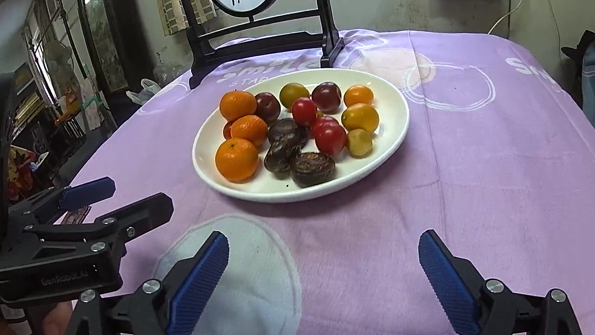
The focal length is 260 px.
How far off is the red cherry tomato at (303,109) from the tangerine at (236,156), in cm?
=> Straight line: 9cm.
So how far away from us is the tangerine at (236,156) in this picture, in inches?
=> It's about 9in away.
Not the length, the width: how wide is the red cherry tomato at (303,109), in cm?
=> I'd estimate 3cm.
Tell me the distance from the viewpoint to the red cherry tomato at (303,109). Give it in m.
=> Depth: 0.27m.
